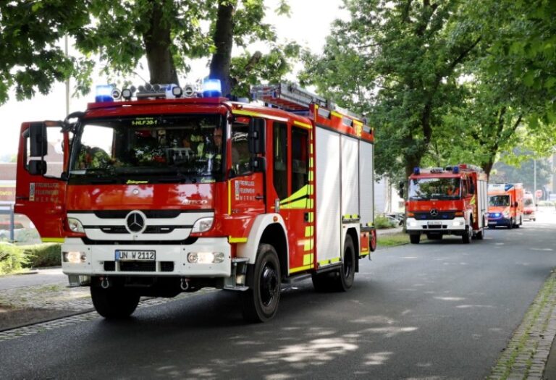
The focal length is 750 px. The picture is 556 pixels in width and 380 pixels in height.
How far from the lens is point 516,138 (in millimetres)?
44125

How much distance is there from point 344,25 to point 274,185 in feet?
90.5

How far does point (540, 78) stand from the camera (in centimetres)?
754

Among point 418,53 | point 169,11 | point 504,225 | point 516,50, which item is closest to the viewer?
point 516,50

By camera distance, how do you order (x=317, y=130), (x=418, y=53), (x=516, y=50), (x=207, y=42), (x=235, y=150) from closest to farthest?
(x=516, y=50), (x=235, y=150), (x=317, y=130), (x=207, y=42), (x=418, y=53)

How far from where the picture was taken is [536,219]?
218 ft

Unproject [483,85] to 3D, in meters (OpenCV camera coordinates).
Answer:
(7.31, -3.74, 26.81)

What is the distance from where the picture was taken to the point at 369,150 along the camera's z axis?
14953 mm

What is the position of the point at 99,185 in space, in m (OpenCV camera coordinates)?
(-2.12, -0.05, 8.96)

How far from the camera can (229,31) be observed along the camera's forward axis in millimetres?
17344

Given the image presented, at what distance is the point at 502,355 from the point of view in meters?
7.62

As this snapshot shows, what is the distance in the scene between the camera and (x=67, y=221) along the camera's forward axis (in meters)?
9.22

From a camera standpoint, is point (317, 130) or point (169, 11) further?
point (169, 11)

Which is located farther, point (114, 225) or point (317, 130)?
point (317, 130)

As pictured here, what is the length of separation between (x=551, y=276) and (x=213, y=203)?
9765mm

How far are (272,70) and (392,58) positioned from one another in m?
13.5

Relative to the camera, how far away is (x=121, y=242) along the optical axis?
890cm

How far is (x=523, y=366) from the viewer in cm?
703

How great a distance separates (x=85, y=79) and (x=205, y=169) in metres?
10.8

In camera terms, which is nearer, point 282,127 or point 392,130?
point 282,127

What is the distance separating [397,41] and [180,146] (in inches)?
1079

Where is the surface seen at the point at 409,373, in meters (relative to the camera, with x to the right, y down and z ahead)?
(1.18, 1.66, 6.78)

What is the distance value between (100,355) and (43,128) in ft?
9.71
